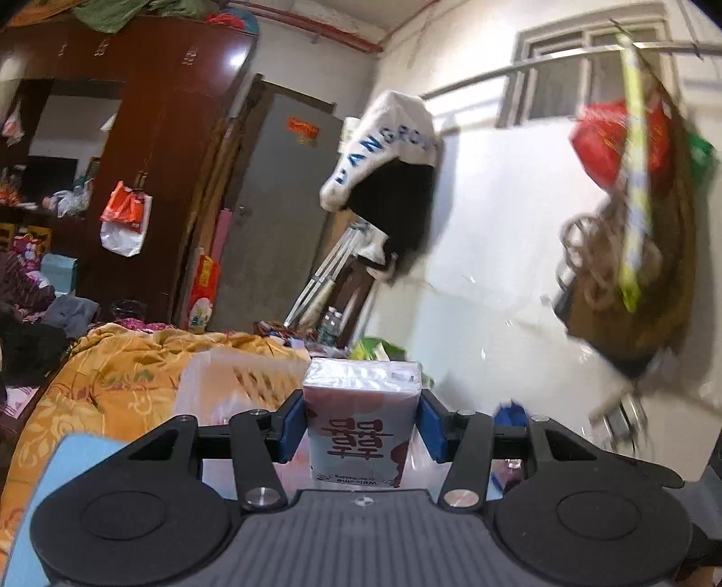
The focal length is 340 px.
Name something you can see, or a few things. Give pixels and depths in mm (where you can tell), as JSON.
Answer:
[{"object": "orange floral quilt", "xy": [113, 375], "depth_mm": 783}, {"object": "white wall", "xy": [488, 270], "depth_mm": 1028}, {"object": "brown wardrobe", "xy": [149, 149], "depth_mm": 1686}, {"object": "grey door", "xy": [275, 216], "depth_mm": 2492}, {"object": "white tissue pack", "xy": [361, 420], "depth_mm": 135}, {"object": "clear plastic basket", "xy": [235, 379]}]

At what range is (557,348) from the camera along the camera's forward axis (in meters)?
0.752

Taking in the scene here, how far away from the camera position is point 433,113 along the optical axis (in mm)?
1460

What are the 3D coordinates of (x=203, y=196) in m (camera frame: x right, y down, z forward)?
(-1.159, -0.916, 2.173)

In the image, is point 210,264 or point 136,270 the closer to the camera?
point 136,270

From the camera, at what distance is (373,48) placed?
227.8 cm

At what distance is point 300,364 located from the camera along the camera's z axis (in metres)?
0.375

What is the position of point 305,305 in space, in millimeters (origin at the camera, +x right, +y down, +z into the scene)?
(-324, -89, 1953)

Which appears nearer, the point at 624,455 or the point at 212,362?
the point at 212,362

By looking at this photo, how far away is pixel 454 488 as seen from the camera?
0.202ft

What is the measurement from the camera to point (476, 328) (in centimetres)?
103.3

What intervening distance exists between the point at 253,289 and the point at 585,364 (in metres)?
2.392

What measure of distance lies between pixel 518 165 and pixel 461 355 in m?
0.672

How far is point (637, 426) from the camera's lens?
1.620ft

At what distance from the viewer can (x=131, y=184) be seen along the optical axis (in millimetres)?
1708

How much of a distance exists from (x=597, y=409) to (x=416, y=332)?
2.668 feet

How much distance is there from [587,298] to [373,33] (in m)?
3.051

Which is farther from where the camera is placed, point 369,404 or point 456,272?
point 456,272
